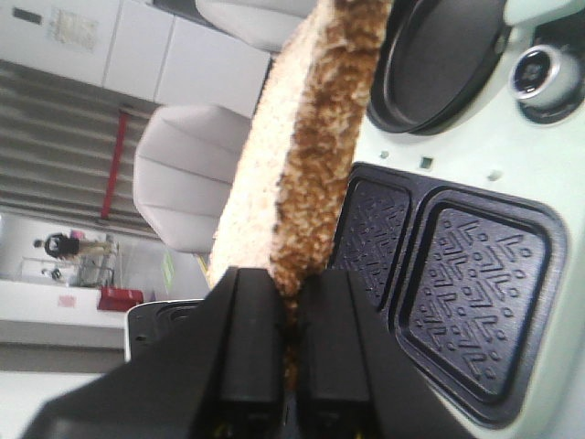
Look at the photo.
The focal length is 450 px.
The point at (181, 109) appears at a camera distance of 140.2 centimeters.
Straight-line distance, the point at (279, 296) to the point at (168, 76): 318.3 centimeters.
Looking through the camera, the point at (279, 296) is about 10.5 centimeters away.
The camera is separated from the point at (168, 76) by 305.4 centimeters.
